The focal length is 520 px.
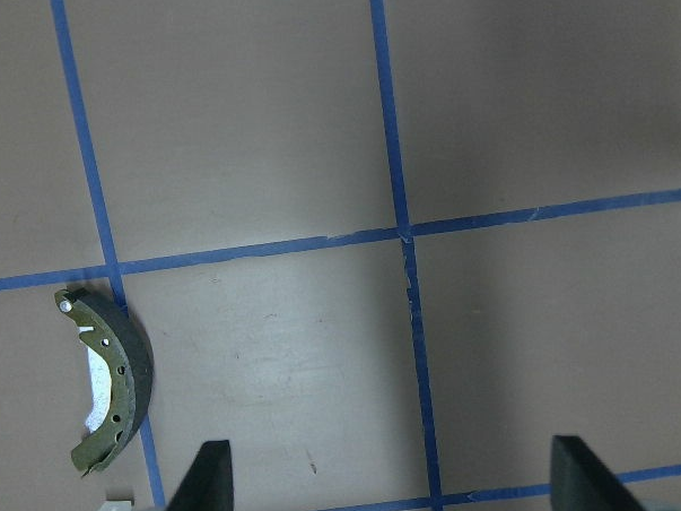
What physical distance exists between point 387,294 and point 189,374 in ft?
0.594

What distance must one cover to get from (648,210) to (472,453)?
249 mm

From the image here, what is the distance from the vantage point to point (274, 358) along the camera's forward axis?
1.446 feet

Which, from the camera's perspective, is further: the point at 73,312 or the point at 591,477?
the point at 73,312

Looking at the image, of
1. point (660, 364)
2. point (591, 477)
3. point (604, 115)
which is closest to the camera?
point (591, 477)

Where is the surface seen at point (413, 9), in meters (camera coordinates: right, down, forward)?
(0.056, -0.186, 0.398)

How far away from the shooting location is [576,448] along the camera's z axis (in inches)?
5.24

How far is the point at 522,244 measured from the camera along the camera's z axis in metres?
0.423

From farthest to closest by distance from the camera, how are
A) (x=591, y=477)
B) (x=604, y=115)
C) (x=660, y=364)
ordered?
(x=660, y=364)
(x=604, y=115)
(x=591, y=477)

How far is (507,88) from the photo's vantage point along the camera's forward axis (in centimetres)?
40.5

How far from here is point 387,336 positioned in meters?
0.436

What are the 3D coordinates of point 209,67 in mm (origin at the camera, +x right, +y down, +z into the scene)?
(-101, -145, 407)

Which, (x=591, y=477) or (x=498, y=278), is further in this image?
(x=498, y=278)

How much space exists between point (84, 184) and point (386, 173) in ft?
0.794

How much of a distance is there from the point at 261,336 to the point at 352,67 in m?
0.228

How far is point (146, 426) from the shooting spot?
0.451 m

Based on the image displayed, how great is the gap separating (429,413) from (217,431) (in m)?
0.183

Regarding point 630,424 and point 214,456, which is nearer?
point 214,456

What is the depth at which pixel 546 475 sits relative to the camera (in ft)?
1.482

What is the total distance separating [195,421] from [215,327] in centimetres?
8.6

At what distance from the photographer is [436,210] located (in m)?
0.420

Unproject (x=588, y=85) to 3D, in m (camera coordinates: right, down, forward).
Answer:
(0.192, -0.132, 0.404)

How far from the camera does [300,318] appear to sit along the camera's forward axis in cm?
43.5
